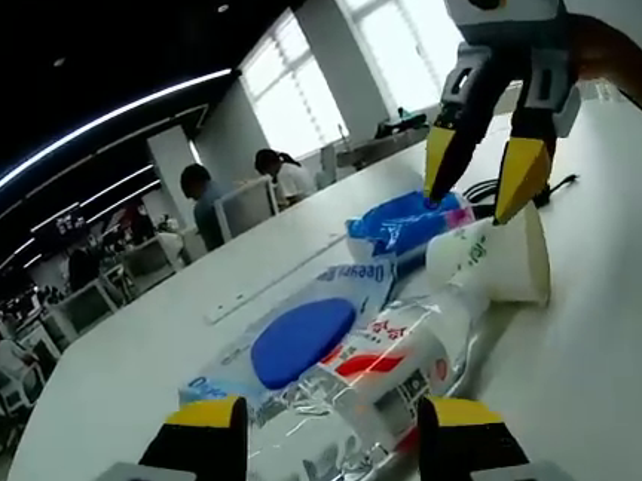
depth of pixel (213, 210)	1.716 m
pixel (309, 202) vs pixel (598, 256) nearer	pixel (598, 256)
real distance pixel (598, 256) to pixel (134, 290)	3.029 m
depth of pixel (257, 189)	1.816 m
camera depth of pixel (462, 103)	0.177 m
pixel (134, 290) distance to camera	2.479 m
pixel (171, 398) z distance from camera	0.272 m
